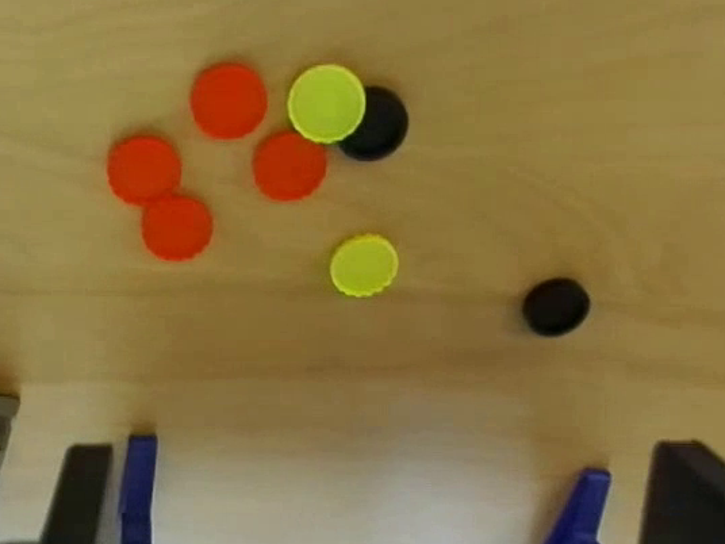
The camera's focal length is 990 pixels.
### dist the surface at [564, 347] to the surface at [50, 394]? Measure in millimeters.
About 264 mm

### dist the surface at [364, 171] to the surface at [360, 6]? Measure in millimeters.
About 74 mm

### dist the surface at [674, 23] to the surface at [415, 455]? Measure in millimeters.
About 250 mm

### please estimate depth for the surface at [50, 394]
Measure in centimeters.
About 47.9 cm

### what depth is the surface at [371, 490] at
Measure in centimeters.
About 56.3 cm

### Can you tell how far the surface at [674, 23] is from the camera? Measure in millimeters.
About 444 mm

